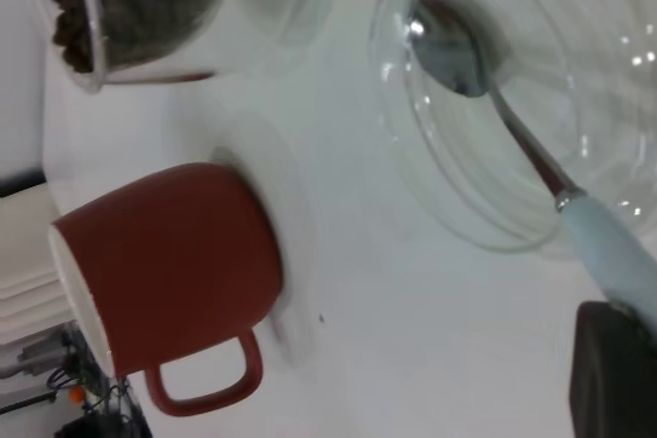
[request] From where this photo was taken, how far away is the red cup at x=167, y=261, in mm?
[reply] 331 mm
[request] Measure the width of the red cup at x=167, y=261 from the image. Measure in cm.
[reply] 11.0 cm
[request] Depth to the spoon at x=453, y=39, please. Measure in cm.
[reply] 19.8 cm
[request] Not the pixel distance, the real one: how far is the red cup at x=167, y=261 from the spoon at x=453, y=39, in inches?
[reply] 7.6 in
